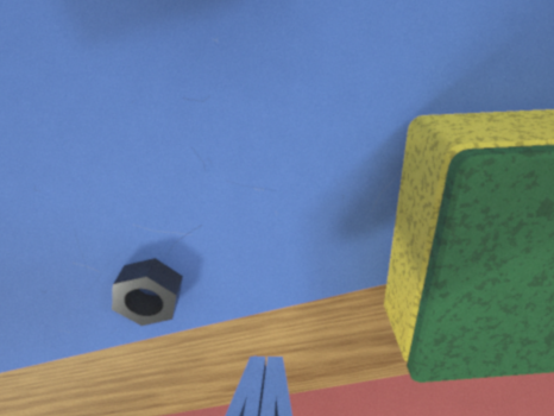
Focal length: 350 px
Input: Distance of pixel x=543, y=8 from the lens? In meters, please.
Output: Maybe 0.086 m.
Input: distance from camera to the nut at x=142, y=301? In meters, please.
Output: About 0.124 m.
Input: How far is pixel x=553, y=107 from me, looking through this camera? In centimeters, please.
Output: Roughly 9.7 cm.
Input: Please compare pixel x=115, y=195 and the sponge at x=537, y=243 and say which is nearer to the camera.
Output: Looks like the sponge at x=537, y=243.
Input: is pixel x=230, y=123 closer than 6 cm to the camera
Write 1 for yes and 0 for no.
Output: 0
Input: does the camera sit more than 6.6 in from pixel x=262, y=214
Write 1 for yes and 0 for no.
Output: 0
